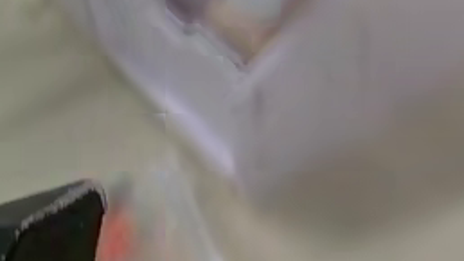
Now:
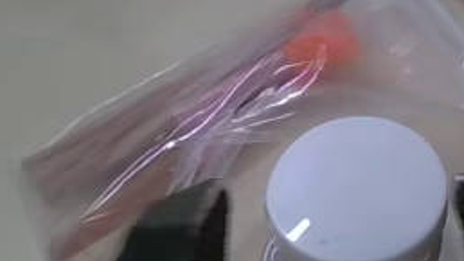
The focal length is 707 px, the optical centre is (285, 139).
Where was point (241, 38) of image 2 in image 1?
hidden
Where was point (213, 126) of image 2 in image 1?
out of view
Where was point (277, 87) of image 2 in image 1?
out of view
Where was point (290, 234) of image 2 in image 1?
moved
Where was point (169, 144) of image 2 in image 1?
out of view
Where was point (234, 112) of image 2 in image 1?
out of view
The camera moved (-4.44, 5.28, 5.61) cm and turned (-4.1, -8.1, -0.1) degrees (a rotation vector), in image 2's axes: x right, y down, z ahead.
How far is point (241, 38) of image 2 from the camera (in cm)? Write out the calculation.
In image 1: hidden, so can't triangulate
Depth by eye ≈ 26.6 cm
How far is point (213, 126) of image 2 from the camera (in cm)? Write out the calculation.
In image 1: out of view, so can't triangulate
Depth by eye ≈ 24.0 cm
